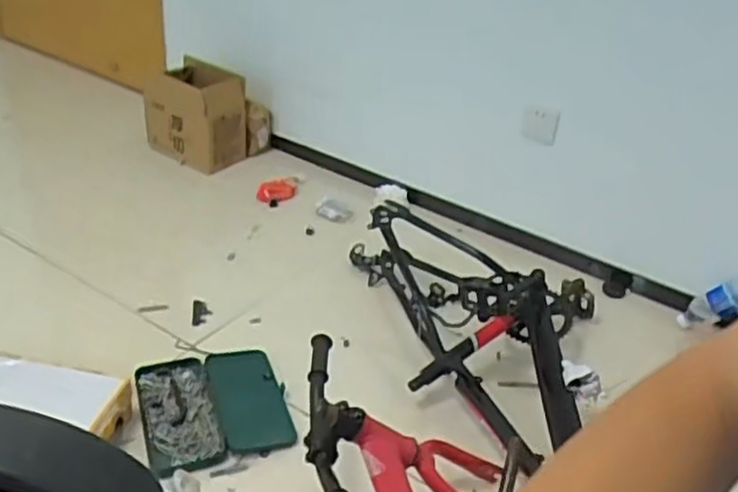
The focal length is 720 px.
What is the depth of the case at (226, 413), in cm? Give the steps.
Edge pixels: (142, 424), (284, 391)
Actual span ≈ 26.0 cm
Span in the image = √((284 − 142)² + (424 − 391)²) = 146 px
Distance = focal length × actual span / span in the image = 720 × 26.0 / 146 = 128.2 cm
